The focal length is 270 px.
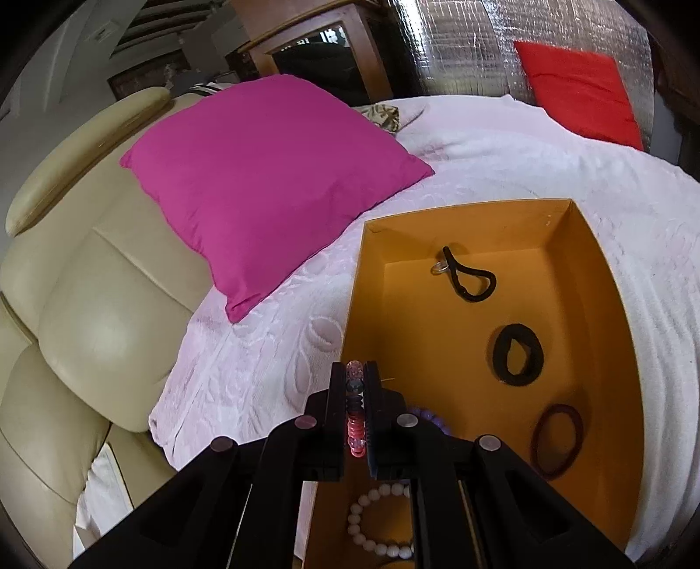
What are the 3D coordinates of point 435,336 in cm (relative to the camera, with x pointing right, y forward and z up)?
(7.2, 21.1, -3.0)

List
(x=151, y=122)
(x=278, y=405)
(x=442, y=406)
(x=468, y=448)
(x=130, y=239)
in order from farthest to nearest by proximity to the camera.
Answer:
(x=151, y=122)
(x=130, y=239)
(x=278, y=405)
(x=442, y=406)
(x=468, y=448)

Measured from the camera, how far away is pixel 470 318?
0.207 meters

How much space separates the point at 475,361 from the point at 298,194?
0.854 ft

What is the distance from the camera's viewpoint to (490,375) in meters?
0.175

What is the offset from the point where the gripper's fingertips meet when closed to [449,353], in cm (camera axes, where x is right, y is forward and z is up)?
(8.0, 6.8, -0.7)

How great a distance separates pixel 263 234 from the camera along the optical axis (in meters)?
0.291

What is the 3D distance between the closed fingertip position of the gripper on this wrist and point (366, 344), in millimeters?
81

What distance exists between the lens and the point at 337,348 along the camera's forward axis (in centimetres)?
25.0

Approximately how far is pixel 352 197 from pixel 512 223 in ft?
0.674

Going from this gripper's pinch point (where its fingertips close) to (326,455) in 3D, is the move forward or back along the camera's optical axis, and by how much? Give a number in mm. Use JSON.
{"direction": "back", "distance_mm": 60}

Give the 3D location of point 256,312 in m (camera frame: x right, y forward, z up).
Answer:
(-0.114, 0.319, -0.016)

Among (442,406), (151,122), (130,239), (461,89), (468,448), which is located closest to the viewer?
(468,448)

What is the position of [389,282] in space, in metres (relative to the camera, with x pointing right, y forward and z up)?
(0.040, 0.263, 0.017)

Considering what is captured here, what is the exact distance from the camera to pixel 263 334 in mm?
292

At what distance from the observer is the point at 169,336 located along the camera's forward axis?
1.029 ft

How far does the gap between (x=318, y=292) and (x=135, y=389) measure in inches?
12.09

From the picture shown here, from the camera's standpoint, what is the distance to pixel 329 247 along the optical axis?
349 millimetres

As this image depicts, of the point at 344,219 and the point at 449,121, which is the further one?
the point at 449,121

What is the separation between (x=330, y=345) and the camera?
25.4 cm

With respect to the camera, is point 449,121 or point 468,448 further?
point 449,121

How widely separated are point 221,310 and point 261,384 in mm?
139

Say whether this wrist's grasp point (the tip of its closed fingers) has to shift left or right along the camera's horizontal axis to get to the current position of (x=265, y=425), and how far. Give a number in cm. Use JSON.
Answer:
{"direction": "left", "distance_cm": 7.7}

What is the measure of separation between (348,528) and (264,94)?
545 mm

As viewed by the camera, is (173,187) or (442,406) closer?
(442,406)

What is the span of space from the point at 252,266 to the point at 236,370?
12.0 centimetres

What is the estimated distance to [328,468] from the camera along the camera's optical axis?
0.220 feet
